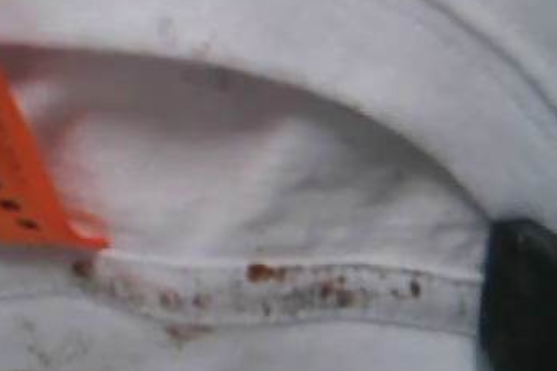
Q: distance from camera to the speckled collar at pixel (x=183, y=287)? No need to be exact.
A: 0.12 m.
